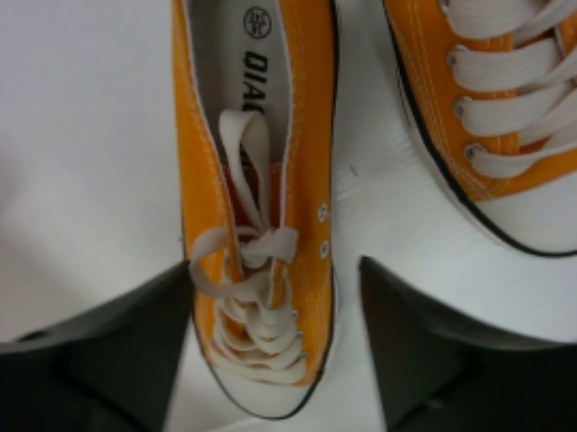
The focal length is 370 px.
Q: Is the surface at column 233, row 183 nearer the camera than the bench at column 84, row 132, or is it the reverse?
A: The surface at column 233, row 183.
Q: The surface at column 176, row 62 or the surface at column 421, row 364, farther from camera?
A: The surface at column 176, row 62.
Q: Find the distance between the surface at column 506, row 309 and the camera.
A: ~21.1 cm.
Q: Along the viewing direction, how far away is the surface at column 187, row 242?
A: ~17.4 cm.
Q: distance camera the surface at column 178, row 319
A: ~12.1 cm.
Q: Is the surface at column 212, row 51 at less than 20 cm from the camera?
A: Yes.
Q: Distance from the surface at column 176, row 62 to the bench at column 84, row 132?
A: ~10.5 cm.
